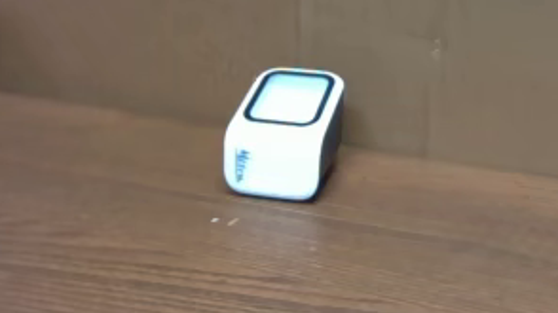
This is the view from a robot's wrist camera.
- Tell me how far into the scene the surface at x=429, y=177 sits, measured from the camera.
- 60 cm
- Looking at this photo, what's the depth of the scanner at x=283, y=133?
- 55 cm
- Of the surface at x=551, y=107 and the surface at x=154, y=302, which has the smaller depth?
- The surface at x=154, y=302
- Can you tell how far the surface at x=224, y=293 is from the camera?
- 44 cm
